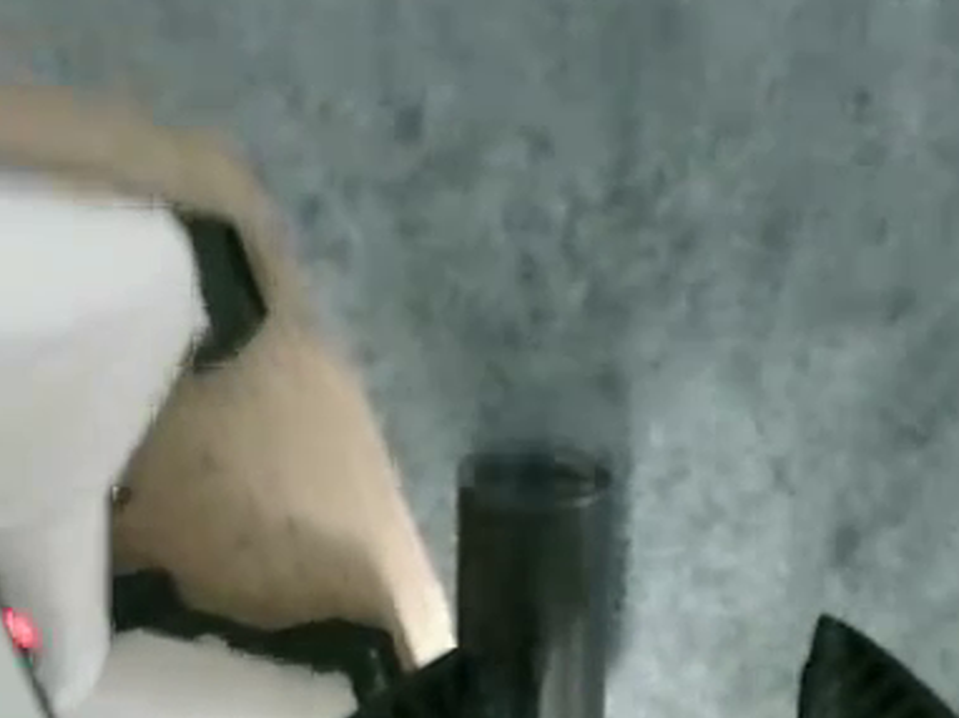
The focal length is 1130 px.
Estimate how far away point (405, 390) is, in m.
0.13
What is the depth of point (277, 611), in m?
0.14
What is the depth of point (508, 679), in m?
0.12
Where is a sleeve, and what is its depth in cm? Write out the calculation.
Location: (538, 593)
Endpoints: (458, 622), (616, 622)
Size in pixels = 616 − 458 = 158 px
Real size ≈ 1.9 cm
Depth = focal length × real size / size in pixels = 1130 × 1.9 / 158 = 13.6 cm
